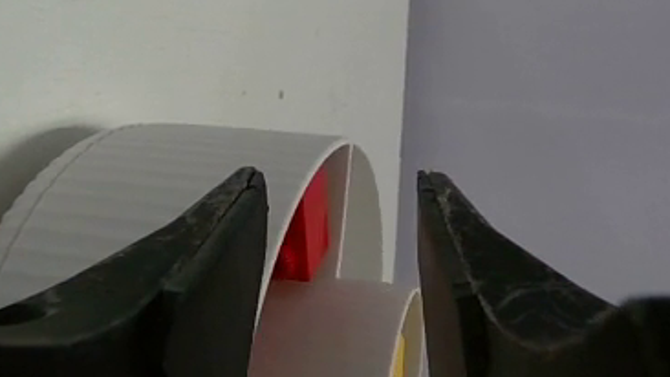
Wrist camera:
The estimated depth of the central cup at column 339, row 363 from the camera is 19 centimeters.
